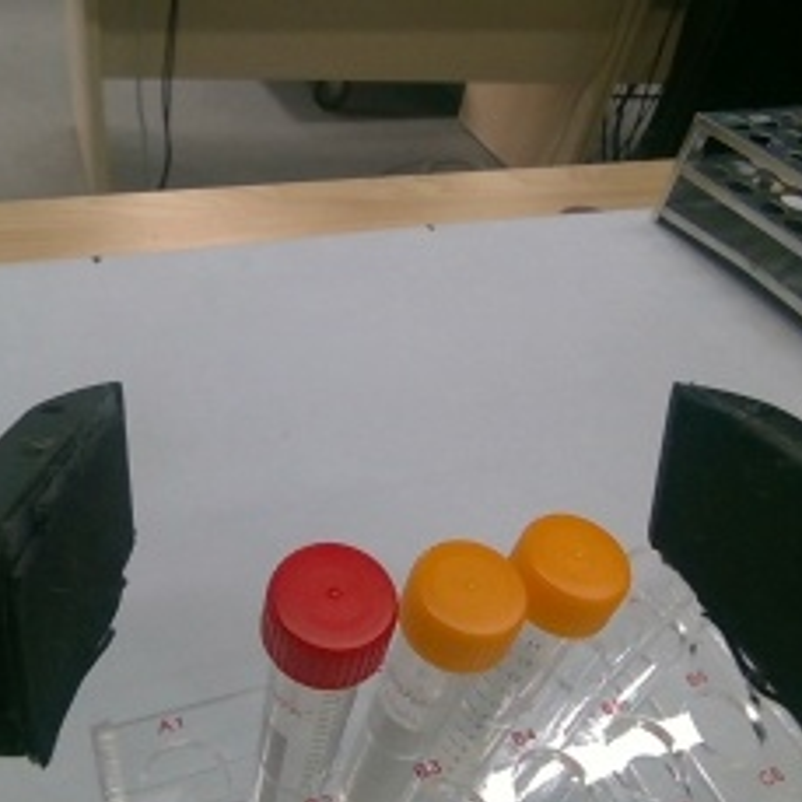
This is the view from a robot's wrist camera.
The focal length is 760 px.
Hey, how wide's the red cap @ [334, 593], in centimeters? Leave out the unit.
2.0

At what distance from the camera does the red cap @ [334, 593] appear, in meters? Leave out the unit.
0.119

